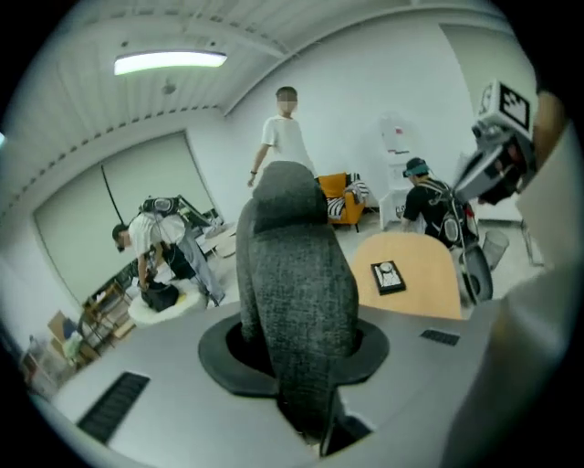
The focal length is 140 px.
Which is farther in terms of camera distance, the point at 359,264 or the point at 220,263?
the point at 220,263

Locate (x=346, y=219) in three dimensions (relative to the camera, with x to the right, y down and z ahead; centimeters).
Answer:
(63.6, -13.0, 151.6)

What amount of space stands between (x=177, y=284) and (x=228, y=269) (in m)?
0.694

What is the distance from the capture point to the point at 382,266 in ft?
1.686

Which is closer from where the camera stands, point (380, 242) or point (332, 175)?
point (380, 242)

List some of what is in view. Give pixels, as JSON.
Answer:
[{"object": "backpack", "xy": [451, 228]}]

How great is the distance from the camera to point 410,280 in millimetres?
435

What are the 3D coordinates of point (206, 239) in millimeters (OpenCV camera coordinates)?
(-1389, 131, 2064)

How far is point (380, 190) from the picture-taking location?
1.646 metres

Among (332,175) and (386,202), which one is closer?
(386,202)

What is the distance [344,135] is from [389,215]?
1.180 metres

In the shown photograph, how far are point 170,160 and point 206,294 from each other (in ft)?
8.268

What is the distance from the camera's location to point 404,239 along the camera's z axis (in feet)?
2.081

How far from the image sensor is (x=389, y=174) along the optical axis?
1.311 meters

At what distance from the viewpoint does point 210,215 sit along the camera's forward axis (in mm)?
2638

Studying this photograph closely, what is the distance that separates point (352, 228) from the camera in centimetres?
166.3

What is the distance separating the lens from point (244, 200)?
3017mm

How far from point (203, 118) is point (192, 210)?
8.579 feet
